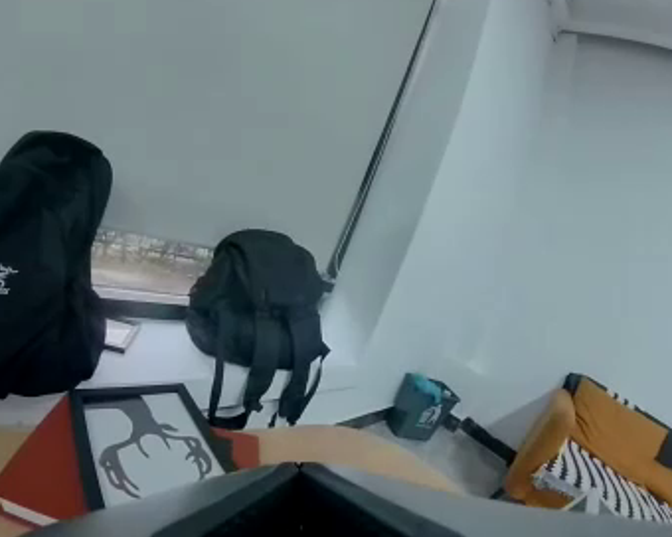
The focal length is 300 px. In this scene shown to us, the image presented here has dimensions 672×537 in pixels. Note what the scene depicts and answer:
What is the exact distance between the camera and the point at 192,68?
57.6cm

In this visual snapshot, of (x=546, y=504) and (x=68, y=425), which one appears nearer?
(x=68, y=425)

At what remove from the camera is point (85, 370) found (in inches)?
14.98

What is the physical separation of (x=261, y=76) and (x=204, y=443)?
0.806 m

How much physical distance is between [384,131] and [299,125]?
1.264 feet

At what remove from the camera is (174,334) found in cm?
69.1

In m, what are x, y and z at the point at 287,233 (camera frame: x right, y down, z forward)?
(-0.147, -0.109, 0.919)

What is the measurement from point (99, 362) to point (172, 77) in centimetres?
61.9

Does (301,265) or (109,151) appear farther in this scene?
(301,265)

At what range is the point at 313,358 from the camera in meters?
0.800

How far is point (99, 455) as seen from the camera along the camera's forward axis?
19.2cm

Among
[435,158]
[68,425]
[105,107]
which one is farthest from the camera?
[435,158]

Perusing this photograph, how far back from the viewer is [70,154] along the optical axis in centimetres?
38.9

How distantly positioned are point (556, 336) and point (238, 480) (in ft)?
6.049

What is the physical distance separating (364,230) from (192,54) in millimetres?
754

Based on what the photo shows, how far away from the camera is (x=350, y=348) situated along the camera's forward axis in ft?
3.408

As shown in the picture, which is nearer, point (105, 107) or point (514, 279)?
point (105, 107)

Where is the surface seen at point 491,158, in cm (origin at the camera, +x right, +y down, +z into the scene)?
(66.4, -48.2, 123.0)

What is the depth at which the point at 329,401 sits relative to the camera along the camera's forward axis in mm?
973

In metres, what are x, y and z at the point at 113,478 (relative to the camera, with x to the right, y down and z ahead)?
(-0.193, 0.179, 0.177)

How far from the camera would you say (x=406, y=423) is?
1301 millimetres

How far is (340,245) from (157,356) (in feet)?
2.412

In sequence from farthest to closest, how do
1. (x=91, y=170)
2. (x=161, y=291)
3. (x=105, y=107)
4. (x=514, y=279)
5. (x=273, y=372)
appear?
(x=514, y=279) > (x=161, y=291) > (x=273, y=372) > (x=105, y=107) > (x=91, y=170)
